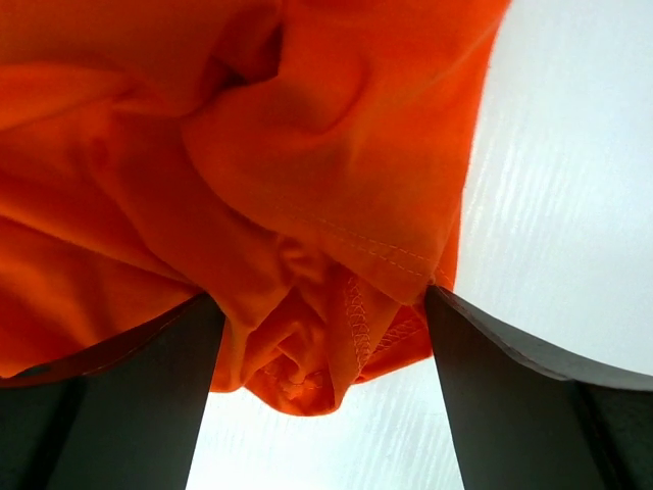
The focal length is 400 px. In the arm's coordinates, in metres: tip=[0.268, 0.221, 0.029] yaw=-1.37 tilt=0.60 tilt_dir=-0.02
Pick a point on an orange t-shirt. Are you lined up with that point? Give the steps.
Orange t-shirt: pixel (261, 153)
Spot straight below the gripper: (324, 297)
Error right in the picture ≈ -0.020 m
Error up in the picture ≈ 0.054 m
Picture right, in the arm's axes = (cos(yaw), sin(yaw)) = (cos(-1.37), sin(-1.37)) = (0.199, -0.980)
Picture up, in the arm's axes = (-sin(yaw), cos(yaw)) = (0.980, 0.199)
Move = error right · picture right + error up · picture up = -0.020 · (0.199, -0.980) + 0.054 · (0.980, 0.199) = (0.049, 0.030) m
New position = tip + move = (0.268, 0.221) + (0.049, 0.030) = (0.317, 0.251) m
Length of the move = √(0.049² + 0.030²) = 0.057 m
Lined up (within 0.02 m)? 0.057 ≥ 0.02, so no
